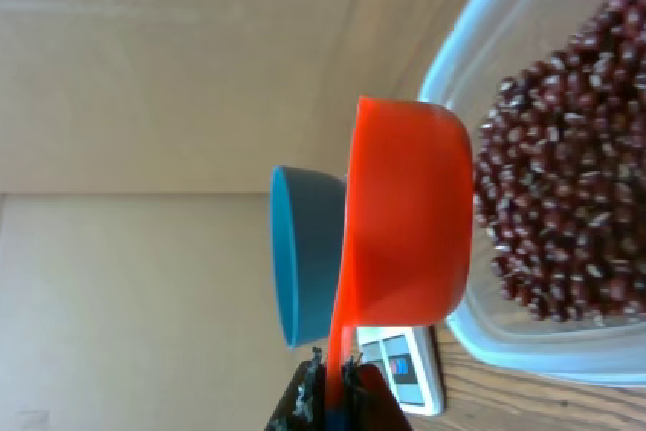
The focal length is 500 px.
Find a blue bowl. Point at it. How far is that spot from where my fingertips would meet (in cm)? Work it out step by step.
Where the fingertips would meet: pixel (350, 388), depth ≈ 9.5 cm
Blue bowl: pixel (306, 191), depth ≈ 40.0 cm
Ahead = object depth - fingertip depth = 40.0 - 9.5 = 30.5 cm
Right of the fingertips ≈ -3.6 cm
Down from the fingertips ≈ -4.6 cm
Straight-line distance = √(ahead² + right² + down²) = √(30.5² + (-3.6)² + (-4.6)²) = 31.1 cm
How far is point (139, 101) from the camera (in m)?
0.733
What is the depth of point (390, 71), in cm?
45.7
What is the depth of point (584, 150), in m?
0.161
